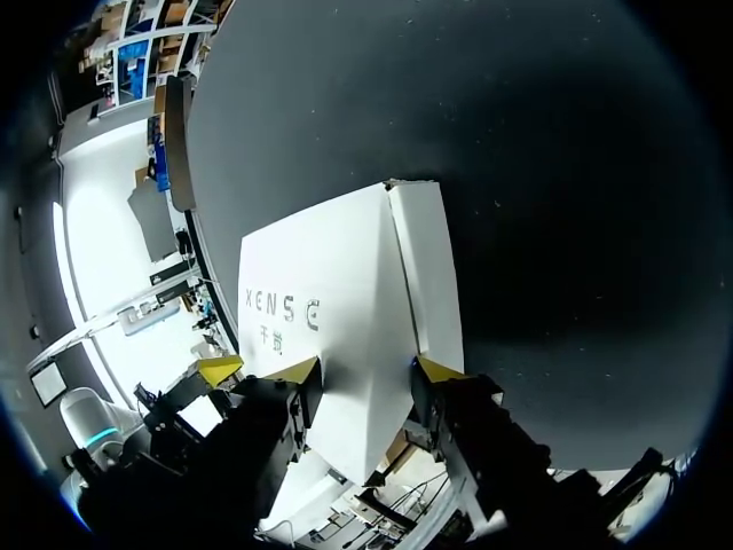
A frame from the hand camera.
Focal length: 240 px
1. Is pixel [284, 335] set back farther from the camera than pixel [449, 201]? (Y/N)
Y
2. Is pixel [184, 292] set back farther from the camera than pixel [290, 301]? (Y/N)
Y
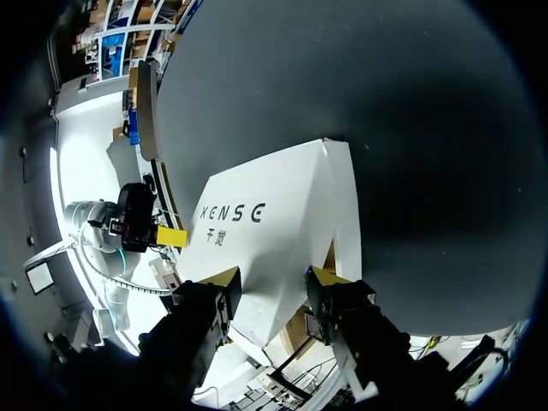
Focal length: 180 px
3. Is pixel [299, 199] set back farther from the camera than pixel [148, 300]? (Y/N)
N
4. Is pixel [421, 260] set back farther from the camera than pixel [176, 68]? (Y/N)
N
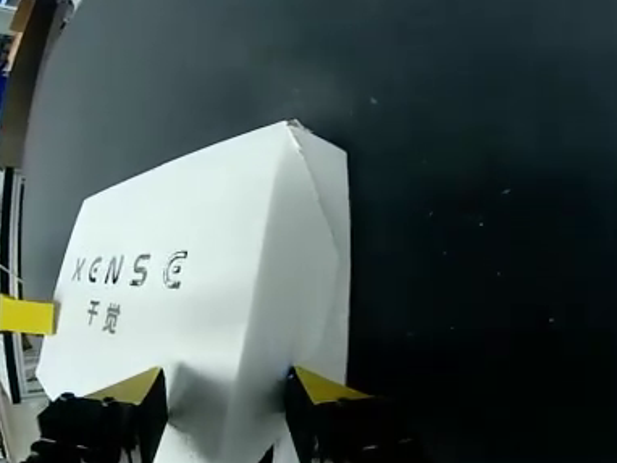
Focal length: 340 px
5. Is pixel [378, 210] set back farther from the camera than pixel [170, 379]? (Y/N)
Y
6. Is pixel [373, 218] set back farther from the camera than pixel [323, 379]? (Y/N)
Y
